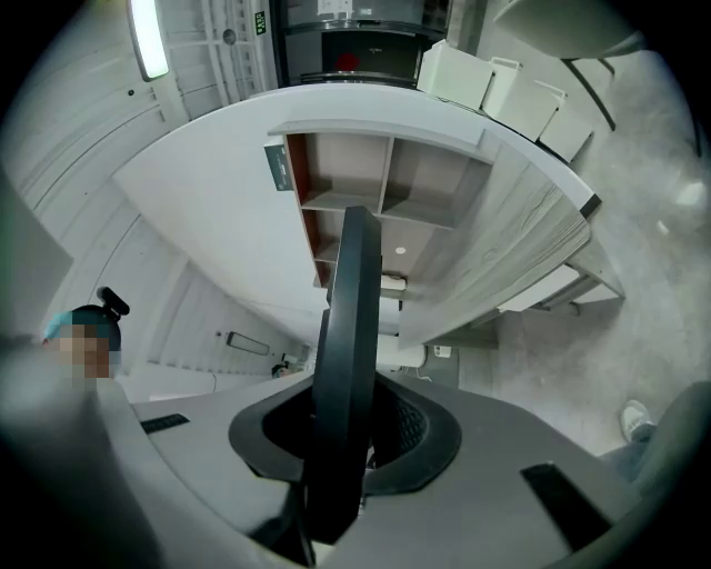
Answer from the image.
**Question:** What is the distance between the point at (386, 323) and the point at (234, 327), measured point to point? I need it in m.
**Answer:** roughly 2.430 metres

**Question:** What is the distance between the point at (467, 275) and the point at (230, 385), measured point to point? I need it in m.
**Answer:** roughly 3.590 metres

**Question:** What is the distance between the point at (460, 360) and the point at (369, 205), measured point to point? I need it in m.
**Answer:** roughly 1.153 metres

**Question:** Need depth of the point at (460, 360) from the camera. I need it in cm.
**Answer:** roughly 100.8 centimetres

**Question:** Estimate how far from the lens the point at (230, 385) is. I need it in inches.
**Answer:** roughly 90.7 inches

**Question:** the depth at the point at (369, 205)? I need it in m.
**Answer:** roughly 0.576 metres

